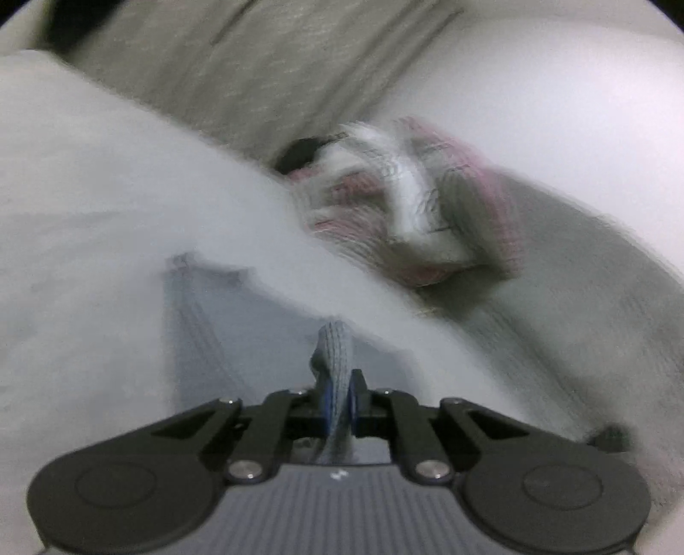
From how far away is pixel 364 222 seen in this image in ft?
3.027

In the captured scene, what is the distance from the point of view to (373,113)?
2.107 m

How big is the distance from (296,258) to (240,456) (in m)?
0.536

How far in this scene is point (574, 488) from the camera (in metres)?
0.043

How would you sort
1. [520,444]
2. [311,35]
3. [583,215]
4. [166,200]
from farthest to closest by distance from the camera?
[311,35], [583,215], [166,200], [520,444]

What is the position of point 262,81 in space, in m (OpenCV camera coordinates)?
(-0.516, -1.451, 1.739)

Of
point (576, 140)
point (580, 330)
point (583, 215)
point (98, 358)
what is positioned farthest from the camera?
point (576, 140)

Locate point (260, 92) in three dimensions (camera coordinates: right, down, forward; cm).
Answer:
(-53.1, -138.3, 178.7)

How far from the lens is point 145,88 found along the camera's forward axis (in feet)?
4.757

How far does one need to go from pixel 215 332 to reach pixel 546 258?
3.256ft

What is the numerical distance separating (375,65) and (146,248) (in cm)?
234.2

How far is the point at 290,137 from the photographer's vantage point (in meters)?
2.036

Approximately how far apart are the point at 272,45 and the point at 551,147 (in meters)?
1.791

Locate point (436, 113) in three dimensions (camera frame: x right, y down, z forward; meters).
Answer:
(0.617, -1.180, 1.738)

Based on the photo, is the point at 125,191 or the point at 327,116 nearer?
the point at 125,191

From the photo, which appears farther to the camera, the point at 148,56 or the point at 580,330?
the point at 148,56

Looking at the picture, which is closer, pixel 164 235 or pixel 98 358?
pixel 98 358

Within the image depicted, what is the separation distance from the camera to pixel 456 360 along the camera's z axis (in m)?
0.693

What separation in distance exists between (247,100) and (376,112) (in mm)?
949

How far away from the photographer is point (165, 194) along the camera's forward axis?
43.4 cm

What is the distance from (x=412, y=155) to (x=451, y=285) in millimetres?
488

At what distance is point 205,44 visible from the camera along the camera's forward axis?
4.717ft

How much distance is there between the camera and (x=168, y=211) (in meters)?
0.396
